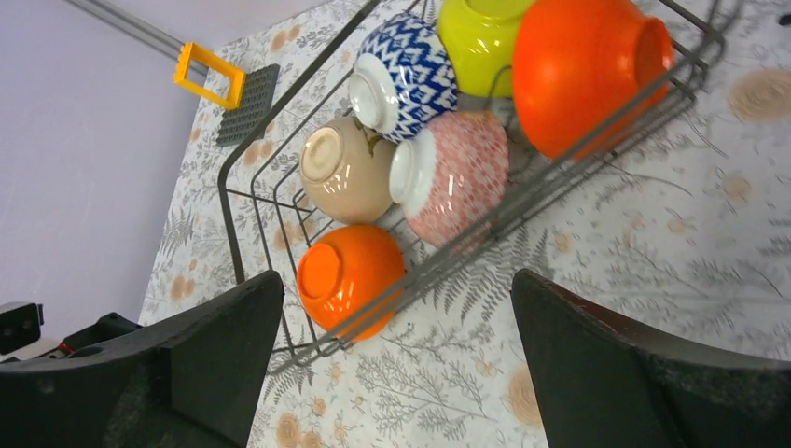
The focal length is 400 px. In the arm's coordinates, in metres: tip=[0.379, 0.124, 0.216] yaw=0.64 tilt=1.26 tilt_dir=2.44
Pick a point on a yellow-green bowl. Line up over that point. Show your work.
Yellow-green bowl: at (478, 22)
Where the gripper would land: (561, 319)
Gap right in the image ≈ -0.003 m
Gap up in the image ≈ 0.208 m
Image right, in the arm's axes = (cos(yaw), sin(yaw)) = (cos(0.64), sin(0.64)) = (0.802, 0.597)
Image up, in the arm's axes = (-sin(yaw), cos(yaw)) = (-0.597, 0.802)
Move = gap right × image right + gap up × image up = -0.003 × (0.802, 0.597) + 0.208 × (-0.597, 0.802) = (-0.127, 0.165) m
Goal = tip + move = (0.379, 0.124) + (-0.127, 0.165) = (0.252, 0.289) m
Distance to move = √((-0.127)² + 0.165²) = 0.208 m
Lined up to begin with (within 0.02 m)? 0.208 ≥ 0.02, so no
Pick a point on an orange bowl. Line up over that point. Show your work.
Orange bowl: at (350, 268)
Where the gripper would land: (561, 319)
Gap right in the image ≈ -0.154 m
Gap up in the image ≈ 0.048 m
Image right, in the arm's axes = (cos(yaw), sin(yaw)) = (cos(0.64), sin(0.64)) = (0.802, 0.597)
Image up, in the arm's axes = (-sin(yaw), cos(yaw)) = (-0.597, 0.802)
Move = gap right × image right + gap up × image up = -0.154 × (0.802, 0.597) + 0.048 × (-0.597, 0.802) = (-0.152, -0.053) m
Goal = tip + move = (0.379, 0.124) + (-0.152, -0.053) = (0.227, 0.071) m
Distance to move = √((-0.152)² + (-0.053)²) = 0.161 m
Lined up to begin with (within 0.02 m)? 0.161 ≥ 0.02, so no
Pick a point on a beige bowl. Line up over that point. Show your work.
Beige bowl: at (347, 154)
Where the gripper would land: (561, 319)
Gap right in the image ≈ -0.150 m
Gap up in the image ≈ 0.153 m
Image right, in the arm's axes = (cos(yaw), sin(yaw)) = (cos(0.64), sin(0.64)) = (0.802, 0.597)
Image up, in the arm's axes = (-sin(yaw), cos(yaw)) = (-0.597, 0.802)
Move = gap right × image right + gap up × image up = -0.150 × (0.802, 0.597) + 0.153 × (-0.597, 0.802) = (-0.212, 0.033) m
Goal = tip + move = (0.379, 0.124) + (-0.212, 0.033) = (0.167, 0.157) m
Distance to move = √((-0.212)² + 0.033²) = 0.215 m
Lined up to begin with (within 0.02 m)? 0.215 ≥ 0.02, so no
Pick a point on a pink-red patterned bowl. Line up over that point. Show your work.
Pink-red patterned bowl: at (449, 168)
Where the gripper would land: (561, 319)
Gap right in the image ≈ -0.032 m
Gap up in the image ≈ 0.095 m
Image right, in the arm's axes = (cos(yaw), sin(yaw)) = (cos(0.64), sin(0.64)) = (0.802, 0.597)
Image up, in the arm's axes = (-sin(yaw), cos(yaw)) = (-0.597, 0.802)
Move = gap right × image right + gap up × image up = -0.032 × (0.802, 0.597) + 0.095 × (-0.597, 0.802) = (-0.082, 0.057) m
Goal = tip + move = (0.379, 0.124) + (-0.082, 0.057) = (0.297, 0.181) m
Distance to move = √((-0.082)² + 0.057²) = 0.100 m
Lined up to begin with (within 0.02 m)? 0.100 ≥ 0.02, so no
